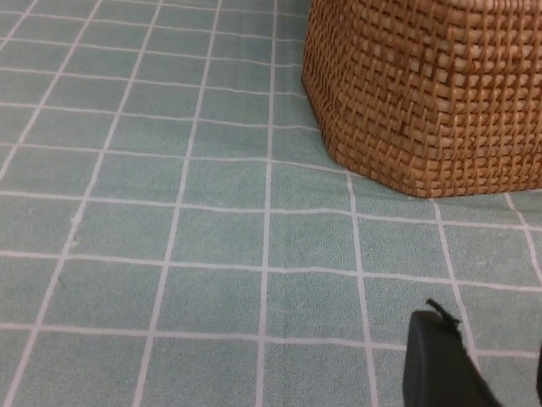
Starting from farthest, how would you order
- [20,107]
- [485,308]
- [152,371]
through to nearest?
[20,107], [485,308], [152,371]

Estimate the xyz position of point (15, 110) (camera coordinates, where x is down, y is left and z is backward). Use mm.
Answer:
(-58, 159, -351)

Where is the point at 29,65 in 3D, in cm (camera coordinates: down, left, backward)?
(-9.5, 16.6, -38.9)

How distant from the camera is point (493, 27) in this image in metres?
0.256

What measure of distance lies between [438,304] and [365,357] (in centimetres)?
5.0

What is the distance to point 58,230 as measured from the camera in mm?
281

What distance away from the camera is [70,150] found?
0.328 metres

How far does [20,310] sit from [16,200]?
0.239ft

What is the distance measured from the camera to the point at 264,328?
249 mm

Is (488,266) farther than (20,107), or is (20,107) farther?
(20,107)

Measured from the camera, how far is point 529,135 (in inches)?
11.94

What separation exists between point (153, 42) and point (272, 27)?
0.102m

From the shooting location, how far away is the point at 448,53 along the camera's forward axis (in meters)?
0.263

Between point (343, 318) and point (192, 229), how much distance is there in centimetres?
9.1

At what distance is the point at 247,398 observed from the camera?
22.3 cm

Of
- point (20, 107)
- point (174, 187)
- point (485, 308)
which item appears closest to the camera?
point (485, 308)

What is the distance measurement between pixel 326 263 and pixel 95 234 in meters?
0.117

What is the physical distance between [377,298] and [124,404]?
123 mm

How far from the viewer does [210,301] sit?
25.7cm

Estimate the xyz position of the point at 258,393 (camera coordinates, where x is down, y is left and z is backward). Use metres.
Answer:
(0.077, 0.005, -0.226)

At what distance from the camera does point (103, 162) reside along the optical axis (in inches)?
12.67

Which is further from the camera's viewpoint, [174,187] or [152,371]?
[174,187]

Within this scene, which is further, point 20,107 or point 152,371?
point 20,107
